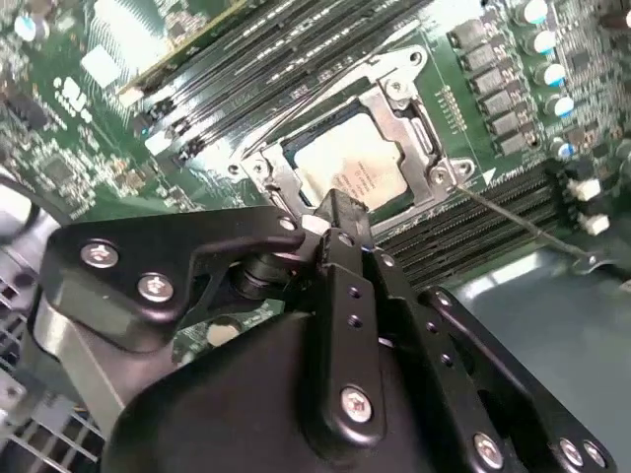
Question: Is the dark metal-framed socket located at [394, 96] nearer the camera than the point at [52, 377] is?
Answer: nope

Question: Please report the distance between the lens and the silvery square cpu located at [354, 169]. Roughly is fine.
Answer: roughly 7 inches

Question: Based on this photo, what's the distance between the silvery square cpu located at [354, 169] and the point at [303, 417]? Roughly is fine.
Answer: roughly 5 inches

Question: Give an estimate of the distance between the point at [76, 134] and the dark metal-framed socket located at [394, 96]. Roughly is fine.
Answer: roughly 6 inches

